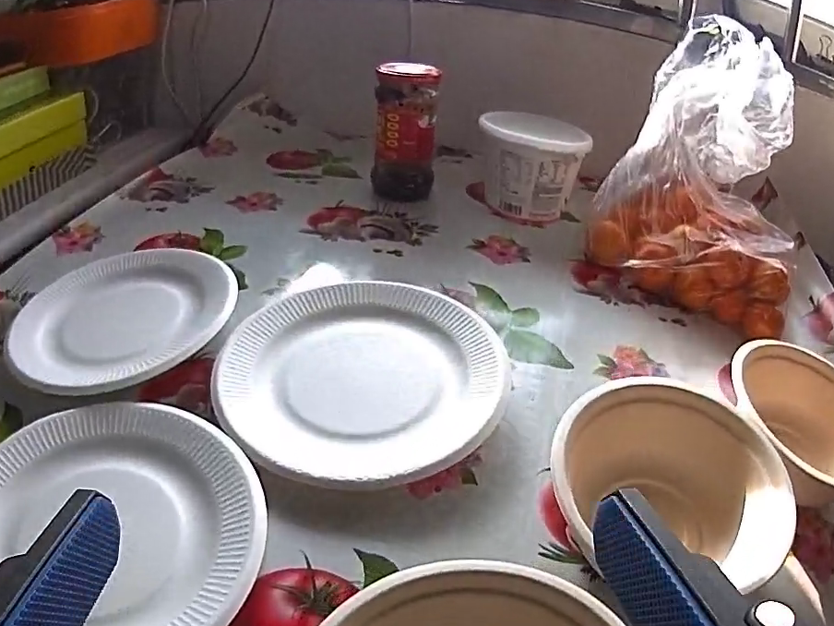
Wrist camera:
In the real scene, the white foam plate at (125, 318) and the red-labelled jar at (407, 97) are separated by 13 in, point to point.
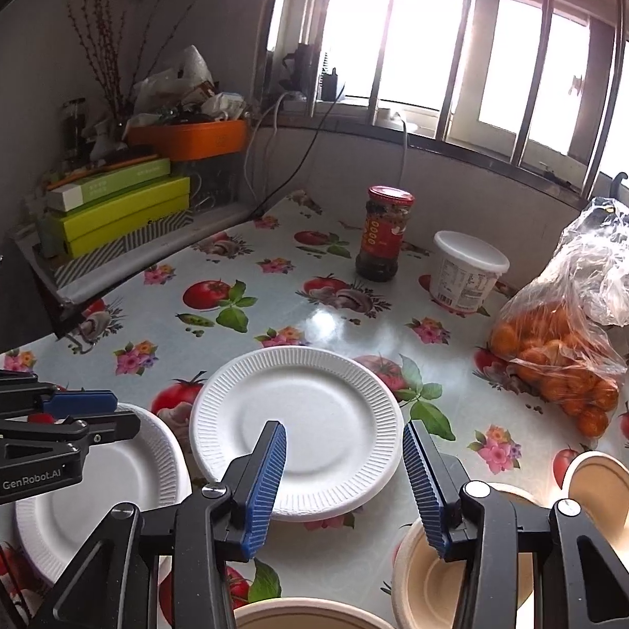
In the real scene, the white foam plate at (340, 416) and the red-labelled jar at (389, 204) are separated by 11 in, point to point.
